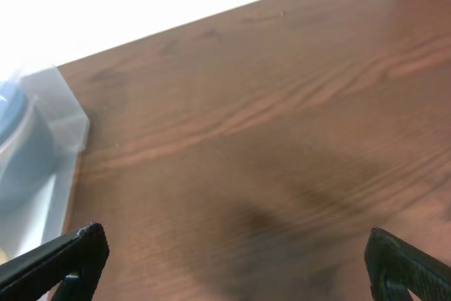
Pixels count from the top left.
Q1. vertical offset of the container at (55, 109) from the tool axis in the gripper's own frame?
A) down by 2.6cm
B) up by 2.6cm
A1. A) down by 2.6cm

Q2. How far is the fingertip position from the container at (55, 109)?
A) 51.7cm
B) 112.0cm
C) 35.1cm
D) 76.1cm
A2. C) 35.1cm

